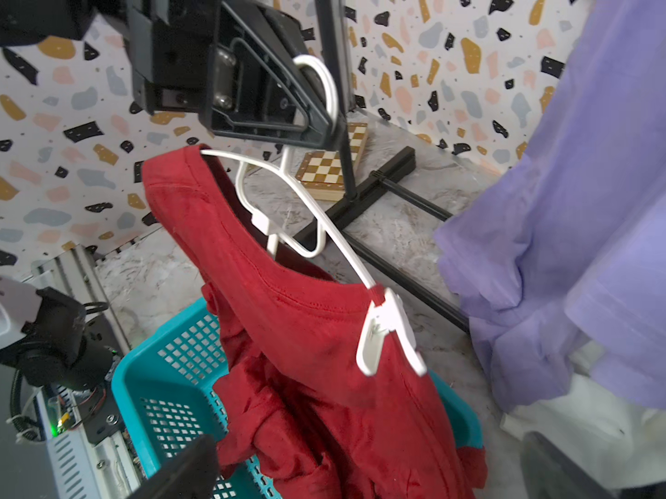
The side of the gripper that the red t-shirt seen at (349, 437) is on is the left.
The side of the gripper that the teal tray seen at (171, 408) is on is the left.
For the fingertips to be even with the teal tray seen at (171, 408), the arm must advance 21 centimeters.
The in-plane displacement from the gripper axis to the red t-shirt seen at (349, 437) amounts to 2 centimeters to the left and 21 centimeters down.
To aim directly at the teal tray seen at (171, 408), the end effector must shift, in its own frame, down.
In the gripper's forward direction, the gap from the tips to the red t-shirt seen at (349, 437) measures 17 centimeters.
